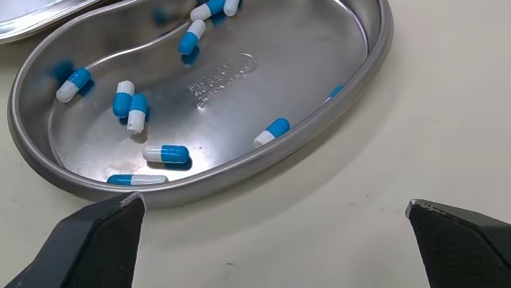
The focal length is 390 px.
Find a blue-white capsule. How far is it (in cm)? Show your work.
Position in the image: (80, 78)
Edges: (58, 99), (87, 70)
Size in the image = sqrt((87 - 58)^2 + (99 - 70)^2) = 41 px
Real size ≈ 1.9 cm
Depth = focal length * real size / size in the image = 390 * 1.9 / 41 = 18.1 cm
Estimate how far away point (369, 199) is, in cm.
15.1
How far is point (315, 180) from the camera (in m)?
0.157
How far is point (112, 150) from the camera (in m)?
0.170
